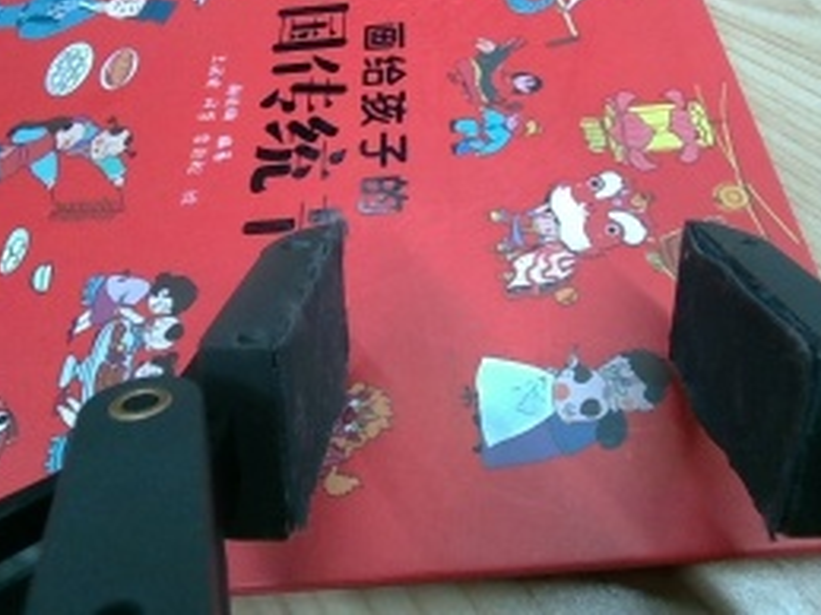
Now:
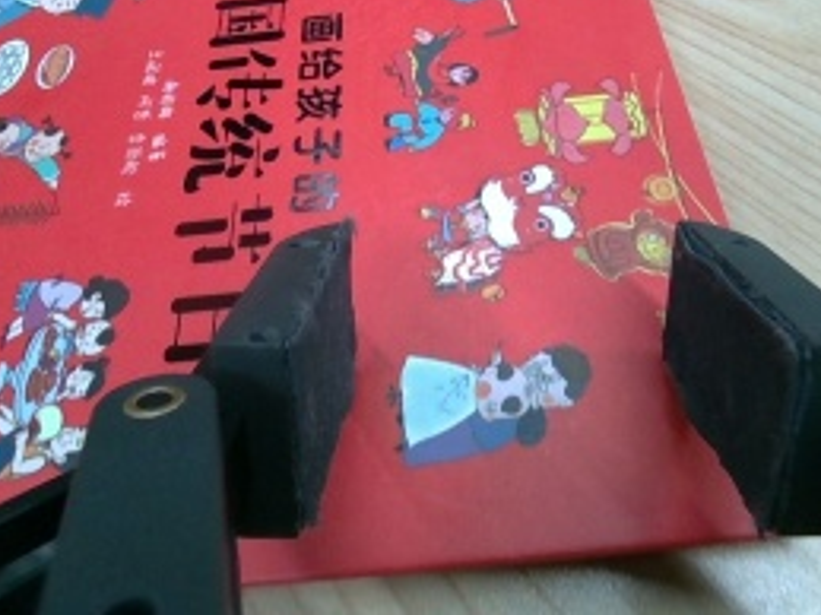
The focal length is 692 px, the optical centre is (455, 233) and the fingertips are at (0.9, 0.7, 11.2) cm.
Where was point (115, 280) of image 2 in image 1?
[183, 277]
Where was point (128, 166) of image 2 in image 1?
[193, 165]
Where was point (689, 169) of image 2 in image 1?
[758, 178]
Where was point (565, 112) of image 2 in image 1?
[631, 121]
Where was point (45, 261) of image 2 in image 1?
[112, 257]
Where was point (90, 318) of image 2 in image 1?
[158, 314]
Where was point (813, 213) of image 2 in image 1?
out of view
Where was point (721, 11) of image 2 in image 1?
[776, 27]
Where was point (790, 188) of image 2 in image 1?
out of view
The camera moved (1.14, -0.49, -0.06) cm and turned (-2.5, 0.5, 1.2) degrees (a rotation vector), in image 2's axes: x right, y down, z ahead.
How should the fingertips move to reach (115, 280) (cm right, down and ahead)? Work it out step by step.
Same point in image 1: (183, 277)
Lens distortion: small
With the camera's turn undone = (183, 277) rotated by (2.5, -0.5, -1.2) degrees = (177, 253)
Shift in x = 177 - 115 = 62 px
Pixels from centre = 177 - 455 = -278 px
Depth = (focal length · move right - pixels from centre · move ahead) / shift = (692 · 1.14 - (-278) · (-0.06)) / 62 = (788.88 - 16.68) / 62 = 772.2 / 62 = 12.5 cm
Right of the camera = (x - centre x) · depth / focal length = (115 - 455) · 12.5 / 692 = -6.1 cm
Down from the camera = (y - centre y) · depth / focal length = (280 - 233) · 12.5 / 692 = 0.8 cm
Offset = (right, down, depth) - fingertips = (-6.1, 0.8, 12.5) - (0.9, 0.7, 11.2) = (-7.0, 0.1, 1.3) cm
Would closing now pinch that exact spot? no
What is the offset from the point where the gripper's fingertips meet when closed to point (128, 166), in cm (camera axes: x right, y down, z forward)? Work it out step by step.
Same point in image 1: (193, 165)
Lens distortion: small
With the camera's turn undone = (193, 165) rotated by (2.5, -0.5, -1.2) degrees = (183, 140)
Shift in x = 183 - 128 = 55 px
Pixels from centre = 183 - 455 = -272 px
Depth = (focal length · move right - pixels from centre · move ahead) / shift = (692 · 1.14 - (-272) · (-0.06)) / 55 = (788.88 - 16.32) / 55 = 772.56 / 55 = 14.0 cm
Right of the camera = (x - centre x) · depth / focal length = (128 - 455) · 14.0 / 692 = -6.6 cm
Down from the camera = (y - centre y) · depth / focal length = (166 - 233) · 14.0 / 692 = -1.4 cm
Offset = (right, down, depth) - fingertips = (-6.6, -1.4, 14.0) - (0.9, 0.7, 11.2) = (-7.5, -2.1, 2.8) cm
Would closing now pinch that exact spot? no
